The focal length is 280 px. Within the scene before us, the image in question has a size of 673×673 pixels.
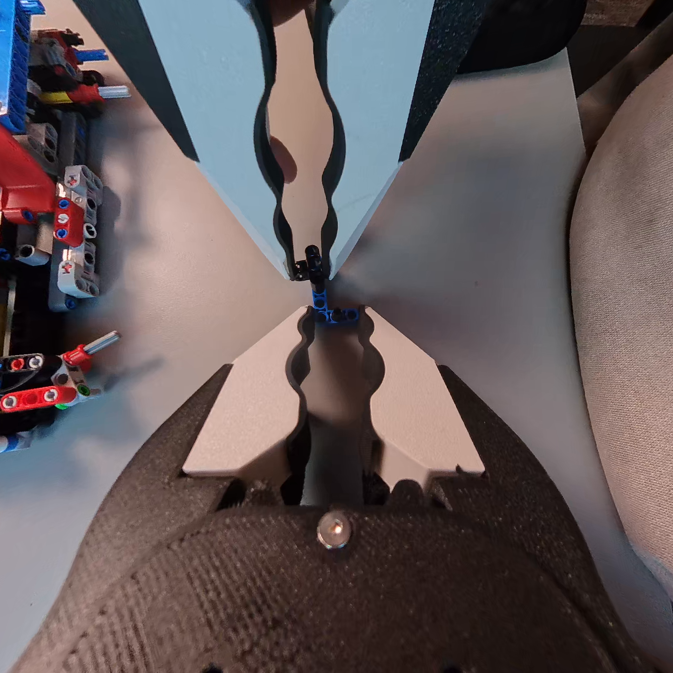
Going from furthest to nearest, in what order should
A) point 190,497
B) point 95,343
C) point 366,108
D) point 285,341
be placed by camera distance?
point 95,343 → point 285,341 → point 366,108 → point 190,497

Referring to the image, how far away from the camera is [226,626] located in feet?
0.131

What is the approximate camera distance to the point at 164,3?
61 millimetres

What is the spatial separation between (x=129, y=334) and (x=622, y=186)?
266mm

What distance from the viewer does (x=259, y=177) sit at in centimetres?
9.3

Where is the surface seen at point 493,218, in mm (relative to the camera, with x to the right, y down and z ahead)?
(94, -71, 170)

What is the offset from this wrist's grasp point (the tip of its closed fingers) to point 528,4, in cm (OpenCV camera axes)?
(11.8, -19.1, 2.2)

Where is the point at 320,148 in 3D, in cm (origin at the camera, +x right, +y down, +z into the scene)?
(-1.0, -11.7, 17.6)

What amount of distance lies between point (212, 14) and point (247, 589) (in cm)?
11.3

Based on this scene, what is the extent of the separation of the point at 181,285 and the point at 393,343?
0.401 ft

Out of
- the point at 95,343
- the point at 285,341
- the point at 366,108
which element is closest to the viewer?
the point at 366,108

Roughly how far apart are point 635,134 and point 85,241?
28.6 centimetres

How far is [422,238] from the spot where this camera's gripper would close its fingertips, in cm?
6.8

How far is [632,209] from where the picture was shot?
5.39 inches

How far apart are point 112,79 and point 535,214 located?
27.9cm

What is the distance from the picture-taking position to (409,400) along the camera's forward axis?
0.269 ft

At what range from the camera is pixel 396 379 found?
8.9 cm

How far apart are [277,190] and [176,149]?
12.6cm

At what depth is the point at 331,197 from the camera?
0.330 ft

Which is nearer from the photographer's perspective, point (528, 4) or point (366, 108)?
point (366, 108)

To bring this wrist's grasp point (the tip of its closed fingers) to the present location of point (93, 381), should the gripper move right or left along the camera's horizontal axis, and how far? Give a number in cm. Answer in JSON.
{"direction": "left", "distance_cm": 12.5}

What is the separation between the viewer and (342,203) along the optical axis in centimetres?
10.3

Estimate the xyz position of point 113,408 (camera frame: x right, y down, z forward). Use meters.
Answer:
(-0.113, 0.036, 0.143)

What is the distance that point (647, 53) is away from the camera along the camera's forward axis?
178mm

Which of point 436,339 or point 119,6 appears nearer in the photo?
point 119,6

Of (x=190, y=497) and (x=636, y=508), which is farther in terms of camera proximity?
(x=636, y=508)

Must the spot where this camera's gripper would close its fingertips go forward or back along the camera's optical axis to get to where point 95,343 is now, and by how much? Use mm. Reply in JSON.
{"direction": "back", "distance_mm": 22}
